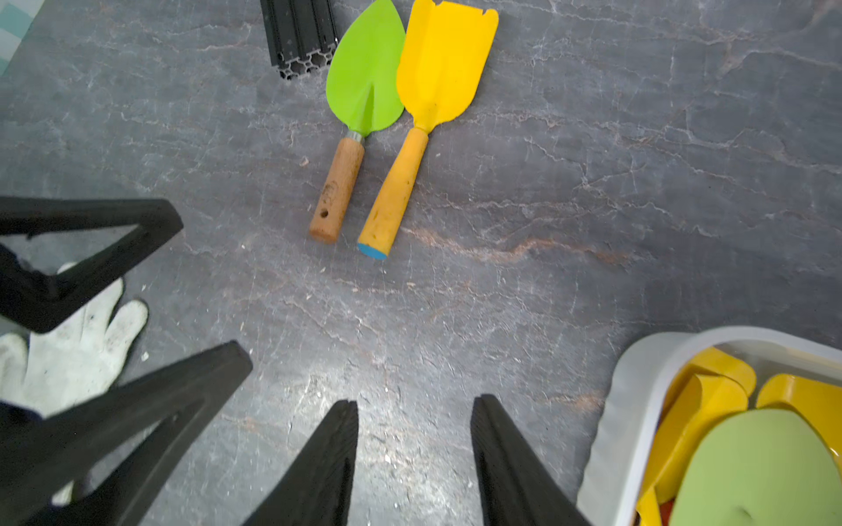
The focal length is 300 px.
In the plane normal to the approach direction, the tool must move to align with the pale green blade near (364, 99) by 46 mm to the left and 86 mm up.
The gap between the jaw tips and the topmost yellow shovel is about 268 mm.
The picture puts the pale green blade near (364, 99) at a depth of 260 mm.
